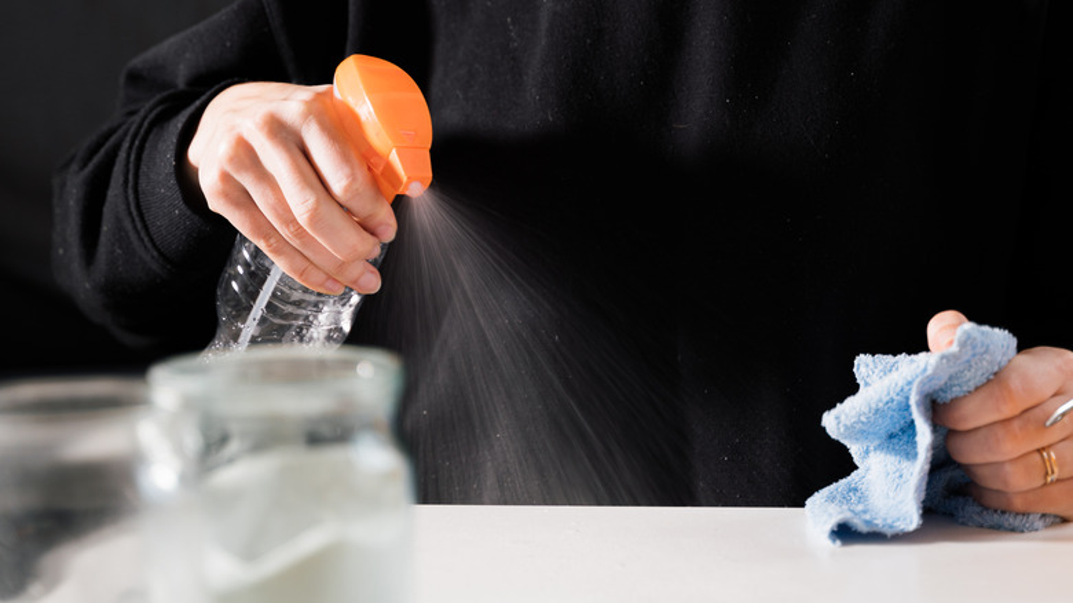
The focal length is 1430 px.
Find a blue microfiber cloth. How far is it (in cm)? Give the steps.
Location: (909, 441)
Edges: (838, 543), (973, 325)
Size in pixels = sqrt((973 - 838)^2 + (543 - 325)^2) = 256 px
Physical size: about 11.1 cm
Distance = focal length * physical size / size in pixels = 1430 * 11.1 / 256 = 62.0 cm
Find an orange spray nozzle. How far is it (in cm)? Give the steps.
Location: (388, 123)
Edges: (359, 55), (416, 196)
Size in pixels = sqrt((416 - 359)^2 + (196 - 55)^2) = 152 px
Physical size: about 7.1 cm
Distance = focal length * physical size / size in pixels = 1430 * 7.1 / 152 = 66.8 cm
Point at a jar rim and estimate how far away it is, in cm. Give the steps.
Location: (279, 382)
Edges: (150, 384), (400, 379)
Size in pixels = sqrt((400 - 150)^2 + (384 - 379)^2) = 250 px
Physical size: about 8.0 cm
Distance = focal length * physical size / size in pixels = 1430 * 8.0 / 250 = 45.8 cm
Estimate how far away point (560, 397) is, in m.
0.863
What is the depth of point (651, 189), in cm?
84.1
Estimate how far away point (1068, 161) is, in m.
0.864
